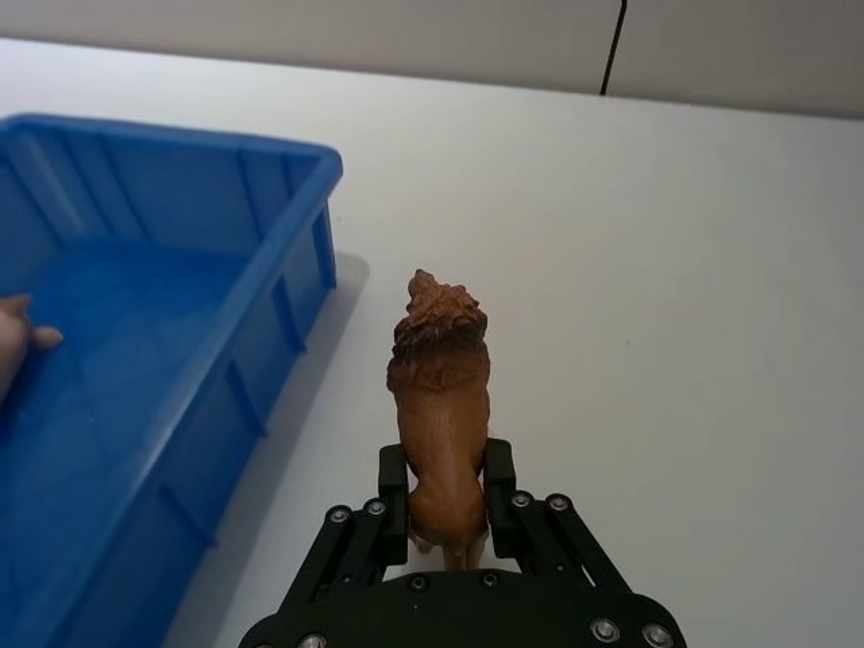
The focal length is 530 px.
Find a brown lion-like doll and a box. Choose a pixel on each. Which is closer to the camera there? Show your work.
Brown lion-like doll: at (439, 392), depth: about 15.9 cm
Box: at (290, 243), depth: about 20.8 cm
Compare the depths: 15.9 < 20.8
Closer to the camera: brown lion-like doll
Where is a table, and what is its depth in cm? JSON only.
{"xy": [648, 270], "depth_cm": 30.3}
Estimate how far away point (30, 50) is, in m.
0.487
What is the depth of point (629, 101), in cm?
43.3
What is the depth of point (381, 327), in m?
0.273
